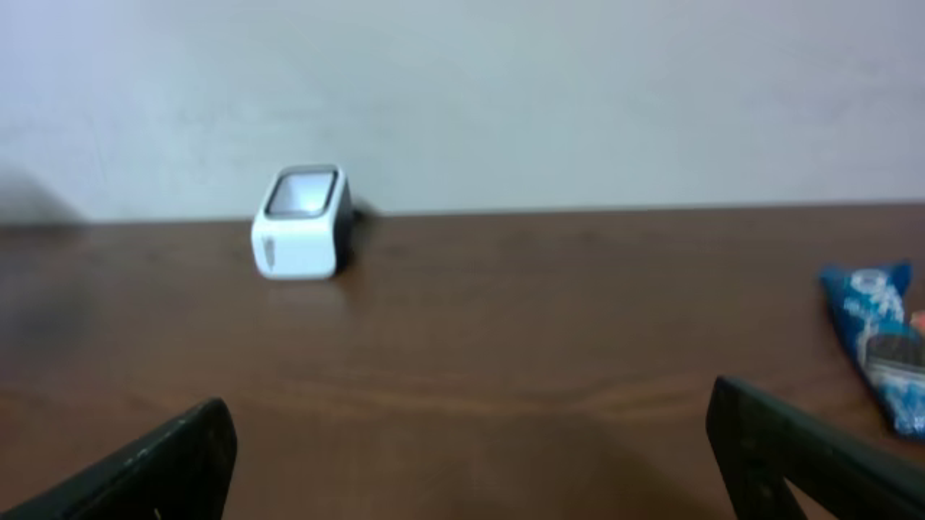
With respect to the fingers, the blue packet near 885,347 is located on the right.
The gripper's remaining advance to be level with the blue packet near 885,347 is 7.6 in.
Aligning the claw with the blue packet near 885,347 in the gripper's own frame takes 11.4 in to the right and 4.5 in down.
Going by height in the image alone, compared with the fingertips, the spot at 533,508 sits lower.
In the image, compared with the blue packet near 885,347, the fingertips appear lower.
